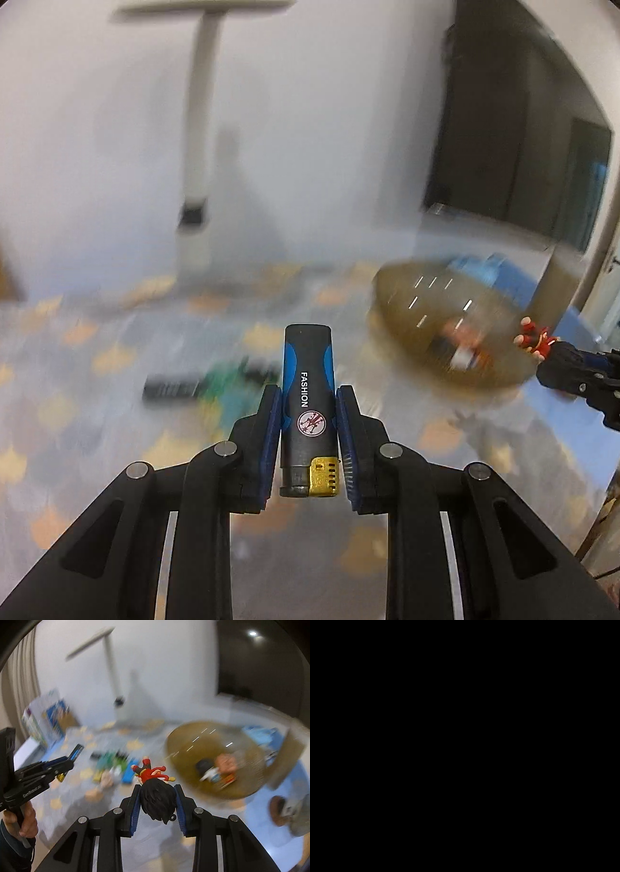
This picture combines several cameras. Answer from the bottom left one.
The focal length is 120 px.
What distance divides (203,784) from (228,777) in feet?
0.247

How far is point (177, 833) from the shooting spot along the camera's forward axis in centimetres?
19.2

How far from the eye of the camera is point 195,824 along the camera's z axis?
2.55 inches

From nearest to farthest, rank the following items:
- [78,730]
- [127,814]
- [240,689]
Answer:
1. [127,814]
2. [240,689]
3. [78,730]

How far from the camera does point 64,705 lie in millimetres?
495

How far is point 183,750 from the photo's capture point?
33.4cm

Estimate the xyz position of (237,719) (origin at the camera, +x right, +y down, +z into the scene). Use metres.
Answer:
(0.353, -0.161, 0.415)

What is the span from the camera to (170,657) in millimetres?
314

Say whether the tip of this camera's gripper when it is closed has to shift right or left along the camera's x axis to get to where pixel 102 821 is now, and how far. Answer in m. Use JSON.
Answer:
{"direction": "left", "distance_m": 0.035}

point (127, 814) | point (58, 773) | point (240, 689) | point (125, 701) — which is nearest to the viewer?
point (127, 814)

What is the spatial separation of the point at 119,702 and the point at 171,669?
0.750 feet

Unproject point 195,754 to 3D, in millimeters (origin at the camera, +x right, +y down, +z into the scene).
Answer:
(111, -4, 332)

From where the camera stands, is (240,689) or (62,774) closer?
(62,774)

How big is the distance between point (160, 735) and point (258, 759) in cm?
33.9

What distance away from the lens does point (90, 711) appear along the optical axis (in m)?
0.525

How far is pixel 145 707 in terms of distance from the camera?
1.554 ft

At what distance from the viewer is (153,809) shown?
96 millimetres

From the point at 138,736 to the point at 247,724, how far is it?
48.6cm

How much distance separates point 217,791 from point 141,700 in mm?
430

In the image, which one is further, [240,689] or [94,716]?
[94,716]

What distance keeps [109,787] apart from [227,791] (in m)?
0.291

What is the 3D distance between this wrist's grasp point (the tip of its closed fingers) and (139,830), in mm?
137

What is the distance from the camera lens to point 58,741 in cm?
50.9

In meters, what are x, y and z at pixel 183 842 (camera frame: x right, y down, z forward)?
(0.051, 0.160, 0.176)

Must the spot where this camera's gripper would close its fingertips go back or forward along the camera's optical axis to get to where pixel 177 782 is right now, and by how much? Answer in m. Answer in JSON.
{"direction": "forward", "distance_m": 0.150}

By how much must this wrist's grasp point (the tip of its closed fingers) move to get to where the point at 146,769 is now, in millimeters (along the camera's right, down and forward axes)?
(-12, -22, 10)

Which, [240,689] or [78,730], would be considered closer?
[240,689]
